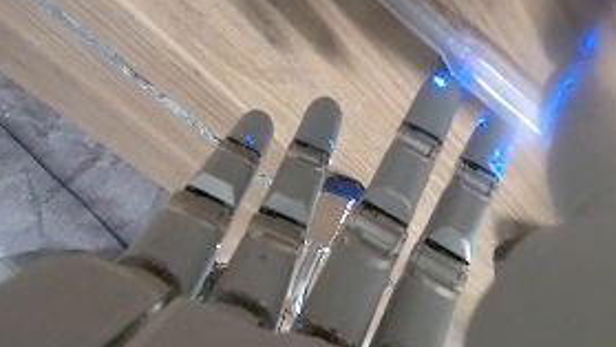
3D dist the spot at (177, 20) to the spot at (504, 109) (meters): 0.155
measured distance the spot at (195, 20) to the spot at (517, 107) (meters): 0.145
distance from camera to the spot at (195, 20) (meters): 0.228
lens-to-spot at (177, 20) distance (meters): 0.237
the spot at (93, 85) depth (meters): 0.393
the spot at (517, 107) range from camera (meters): 0.147
